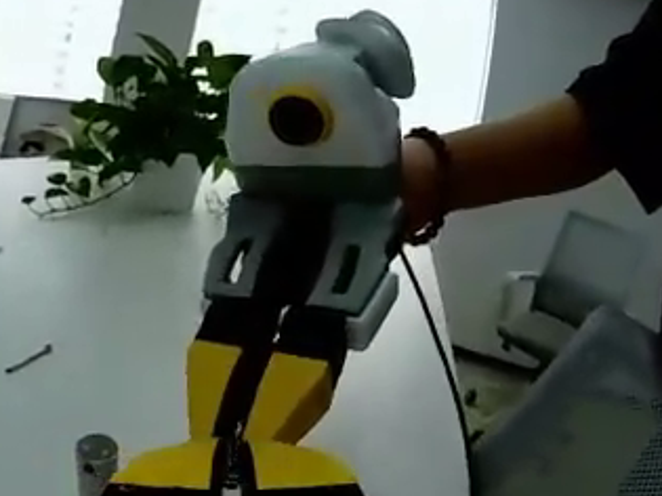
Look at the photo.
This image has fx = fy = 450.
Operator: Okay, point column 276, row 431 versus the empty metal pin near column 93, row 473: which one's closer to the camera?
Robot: Point column 276, row 431.
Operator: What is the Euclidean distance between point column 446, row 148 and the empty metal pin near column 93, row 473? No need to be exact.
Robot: 27 centimetres.
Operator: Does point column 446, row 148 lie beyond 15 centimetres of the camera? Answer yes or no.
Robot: Yes.
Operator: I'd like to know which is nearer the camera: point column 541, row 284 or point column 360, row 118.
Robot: Point column 360, row 118.
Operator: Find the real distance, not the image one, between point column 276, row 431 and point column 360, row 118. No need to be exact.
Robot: 12 centimetres.
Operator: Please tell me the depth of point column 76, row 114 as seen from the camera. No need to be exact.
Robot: 72 centimetres.
